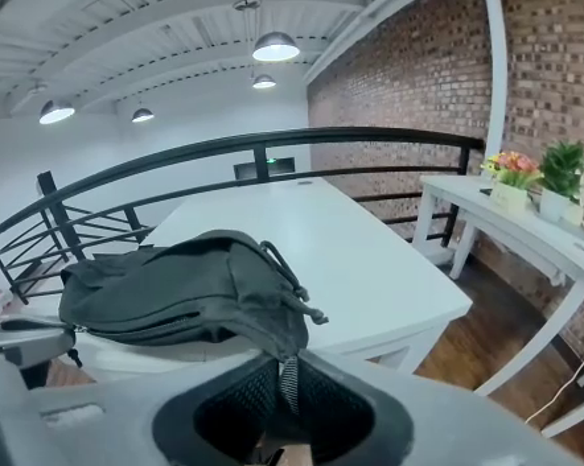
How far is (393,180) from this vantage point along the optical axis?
2.352 metres

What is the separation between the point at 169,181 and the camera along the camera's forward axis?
5.254 metres

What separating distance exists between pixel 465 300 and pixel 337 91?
4330 millimetres

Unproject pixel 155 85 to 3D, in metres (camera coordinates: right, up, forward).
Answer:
(-3.652, 4.080, 4.132)

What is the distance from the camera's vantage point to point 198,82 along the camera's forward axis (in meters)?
4.495

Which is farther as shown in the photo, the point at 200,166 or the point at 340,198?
the point at 200,166

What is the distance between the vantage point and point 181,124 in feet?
16.019

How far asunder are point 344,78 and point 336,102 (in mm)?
580

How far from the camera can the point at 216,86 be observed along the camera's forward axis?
15.278 ft

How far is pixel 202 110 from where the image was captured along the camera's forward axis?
486.1 cm

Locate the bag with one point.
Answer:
(182, 295)

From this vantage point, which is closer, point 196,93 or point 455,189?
point 455,189

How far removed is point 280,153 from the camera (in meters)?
5.917

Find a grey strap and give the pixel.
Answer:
(283,379)

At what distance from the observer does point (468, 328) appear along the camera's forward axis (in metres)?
0.871

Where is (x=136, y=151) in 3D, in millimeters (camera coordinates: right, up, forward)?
(-4540, 2492, 4828)

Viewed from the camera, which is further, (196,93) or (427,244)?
(196,93)

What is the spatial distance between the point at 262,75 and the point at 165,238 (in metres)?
4.809

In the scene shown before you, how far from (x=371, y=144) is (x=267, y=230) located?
2.881 metres
